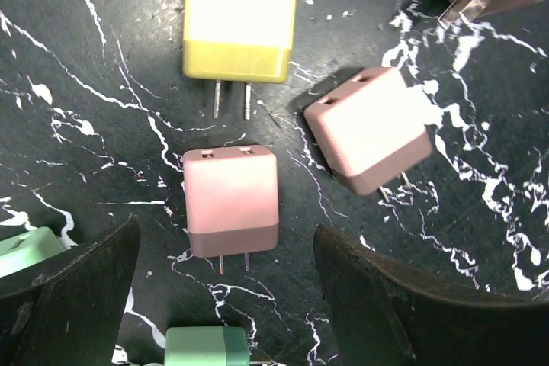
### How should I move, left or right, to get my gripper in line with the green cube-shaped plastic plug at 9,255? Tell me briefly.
Left.

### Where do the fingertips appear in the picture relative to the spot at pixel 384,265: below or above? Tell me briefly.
In the picture, the fingertips are above the spot at pixel 384,265.

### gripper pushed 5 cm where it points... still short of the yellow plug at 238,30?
No

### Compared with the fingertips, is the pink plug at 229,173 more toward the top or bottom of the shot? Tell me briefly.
The pink plug at 229,173 is closer to the top edge than the fingertips.

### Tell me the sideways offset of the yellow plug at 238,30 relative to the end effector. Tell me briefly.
0.6 cm to the right, roughly.

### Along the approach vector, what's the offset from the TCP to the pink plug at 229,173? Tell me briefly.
1.1 cm in the pointing direction.

